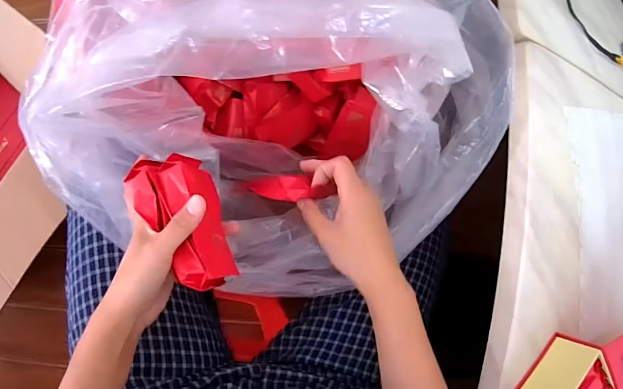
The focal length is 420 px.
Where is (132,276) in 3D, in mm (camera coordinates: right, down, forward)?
(-141, 61, 303)

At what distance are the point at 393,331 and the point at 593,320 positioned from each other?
0.27m

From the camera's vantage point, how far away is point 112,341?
295mm

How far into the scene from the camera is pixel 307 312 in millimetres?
528

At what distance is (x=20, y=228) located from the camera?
579mm

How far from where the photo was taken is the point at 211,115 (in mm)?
519

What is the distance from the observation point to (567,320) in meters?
0.38

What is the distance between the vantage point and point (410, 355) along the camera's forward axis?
34.4 cm

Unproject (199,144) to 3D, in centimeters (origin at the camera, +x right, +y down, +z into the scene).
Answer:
(-11.7, -5.5, 43.3)

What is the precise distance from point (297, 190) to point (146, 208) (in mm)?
142

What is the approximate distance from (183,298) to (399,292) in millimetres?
243

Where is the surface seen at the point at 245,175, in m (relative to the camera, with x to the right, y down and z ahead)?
(-0.083, -0.026, 0.530)

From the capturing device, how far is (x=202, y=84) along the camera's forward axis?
1.506 feet

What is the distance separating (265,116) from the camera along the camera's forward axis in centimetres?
52.1

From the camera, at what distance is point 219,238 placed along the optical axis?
372 mm

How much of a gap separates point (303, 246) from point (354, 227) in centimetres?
9.4
